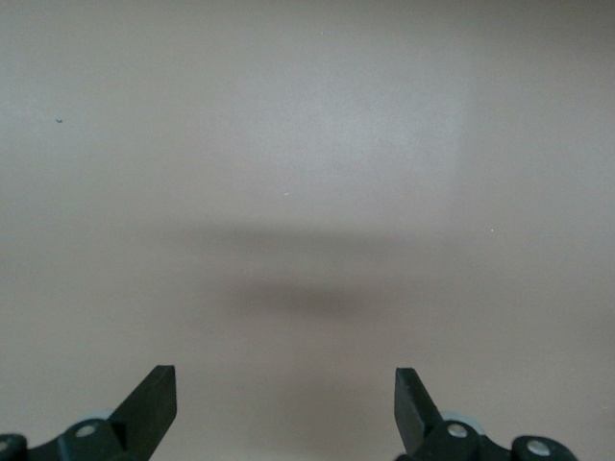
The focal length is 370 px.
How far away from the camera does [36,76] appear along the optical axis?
1.571 ft

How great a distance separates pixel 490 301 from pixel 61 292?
59.8 cm

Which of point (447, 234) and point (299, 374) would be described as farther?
point (299, 374)

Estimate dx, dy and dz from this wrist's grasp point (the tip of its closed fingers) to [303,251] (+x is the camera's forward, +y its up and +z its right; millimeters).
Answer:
(337, 40, 0)

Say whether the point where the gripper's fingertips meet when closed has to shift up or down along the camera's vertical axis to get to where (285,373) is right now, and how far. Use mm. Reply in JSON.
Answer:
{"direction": "down", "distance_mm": 135}

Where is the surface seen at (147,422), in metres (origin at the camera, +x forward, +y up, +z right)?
(0.124, -0.063, -0.055)

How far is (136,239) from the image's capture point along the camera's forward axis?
19.98 inches

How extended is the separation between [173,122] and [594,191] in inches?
21.73

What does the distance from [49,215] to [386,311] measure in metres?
0.481

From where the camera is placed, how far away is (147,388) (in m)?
0.130

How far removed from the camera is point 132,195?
49.8 centimetres

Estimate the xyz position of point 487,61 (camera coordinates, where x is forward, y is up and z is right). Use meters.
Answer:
(0.457, 0.214, 0.219)

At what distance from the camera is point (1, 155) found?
0.496 metres

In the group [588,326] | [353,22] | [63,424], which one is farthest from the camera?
[63,424]

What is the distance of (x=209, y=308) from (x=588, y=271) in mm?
516

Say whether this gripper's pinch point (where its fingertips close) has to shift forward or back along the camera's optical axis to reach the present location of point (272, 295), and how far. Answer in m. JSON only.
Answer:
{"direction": "forward", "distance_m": 0.348}

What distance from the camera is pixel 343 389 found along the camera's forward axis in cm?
53.0

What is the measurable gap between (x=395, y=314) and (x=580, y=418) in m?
0.307

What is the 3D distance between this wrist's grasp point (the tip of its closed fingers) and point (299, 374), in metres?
0.389

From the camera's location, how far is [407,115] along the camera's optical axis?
1.543 ft

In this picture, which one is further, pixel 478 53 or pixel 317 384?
pixel 317 384

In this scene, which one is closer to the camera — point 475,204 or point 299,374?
point 475,204

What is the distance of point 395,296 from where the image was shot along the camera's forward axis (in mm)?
507

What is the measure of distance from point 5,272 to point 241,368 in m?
0.360

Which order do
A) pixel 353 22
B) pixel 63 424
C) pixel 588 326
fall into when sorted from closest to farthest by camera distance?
pixel 353 22 → pixel 588 326 → pixel 63 424

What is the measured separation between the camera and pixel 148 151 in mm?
489

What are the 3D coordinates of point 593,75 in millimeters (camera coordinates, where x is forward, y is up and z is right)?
(455, 196, 348)
